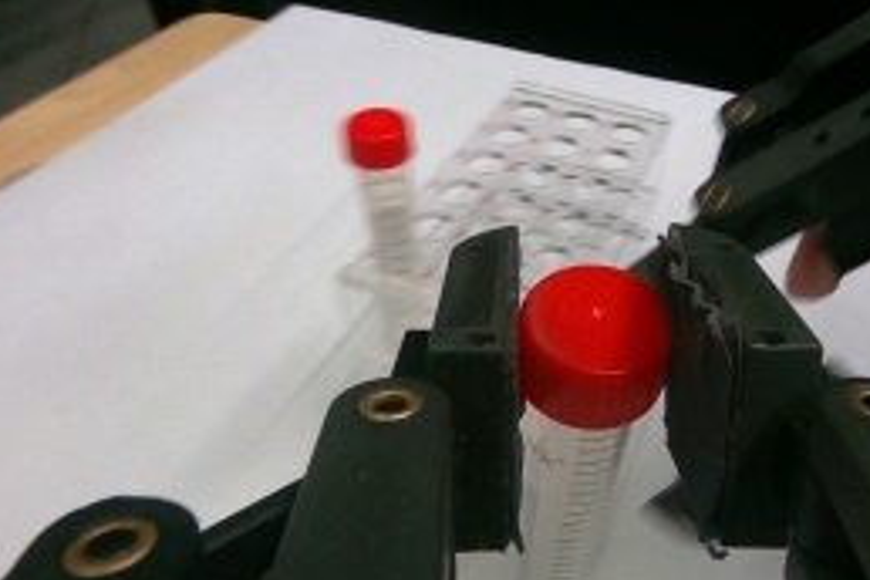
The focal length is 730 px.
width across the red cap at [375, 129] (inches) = 0.7
